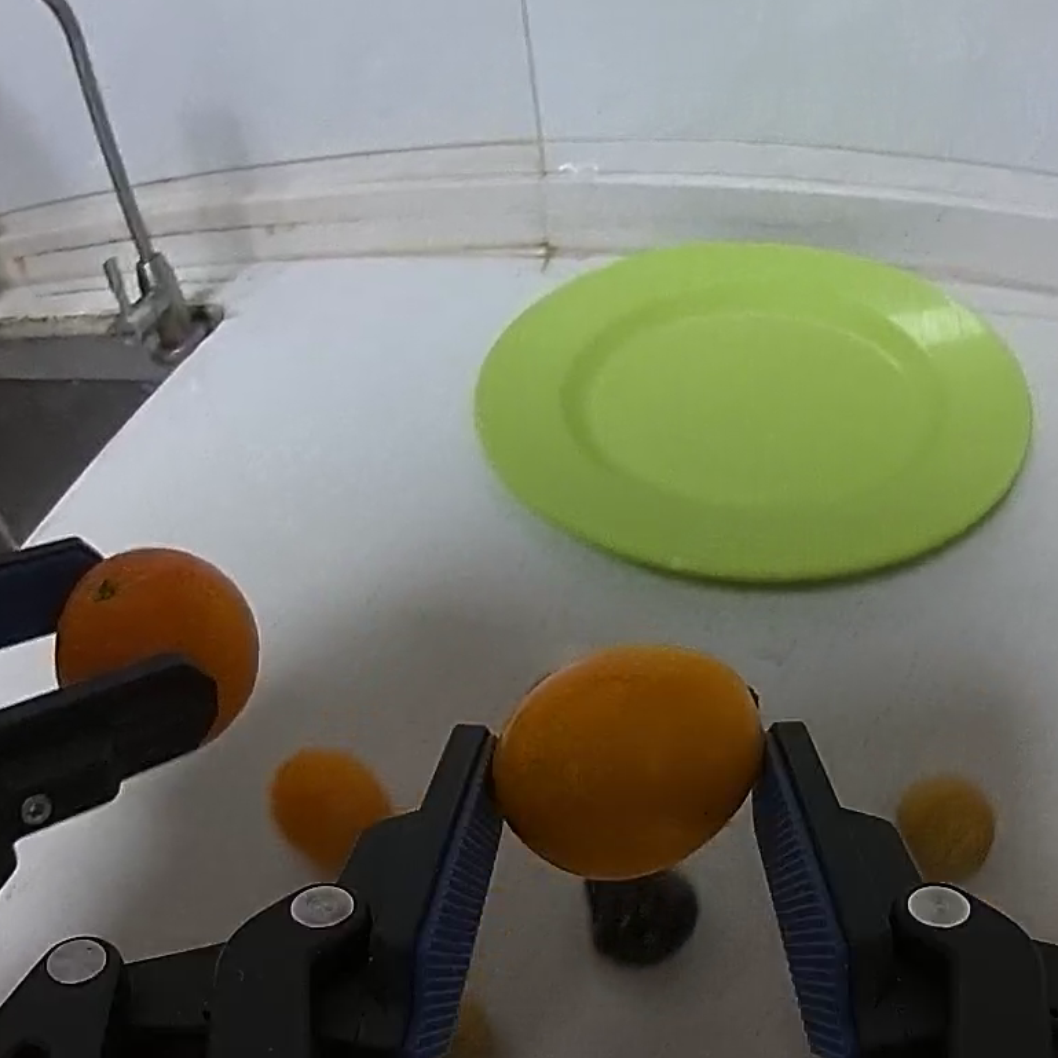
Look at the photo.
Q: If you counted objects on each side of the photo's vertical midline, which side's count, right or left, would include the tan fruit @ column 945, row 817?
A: Right.
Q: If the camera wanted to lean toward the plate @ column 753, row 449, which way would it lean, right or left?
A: Right.
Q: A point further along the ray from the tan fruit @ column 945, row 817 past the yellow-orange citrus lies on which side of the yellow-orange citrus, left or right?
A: Left.
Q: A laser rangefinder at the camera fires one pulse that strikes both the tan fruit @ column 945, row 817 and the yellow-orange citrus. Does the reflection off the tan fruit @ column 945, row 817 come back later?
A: Yes.
